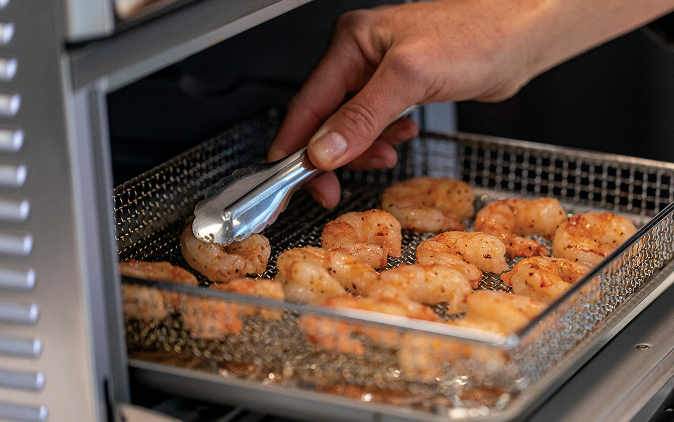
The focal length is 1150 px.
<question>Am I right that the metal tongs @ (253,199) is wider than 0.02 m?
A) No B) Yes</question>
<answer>B</answer>
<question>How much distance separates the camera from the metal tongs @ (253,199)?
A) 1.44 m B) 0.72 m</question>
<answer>B</answer>
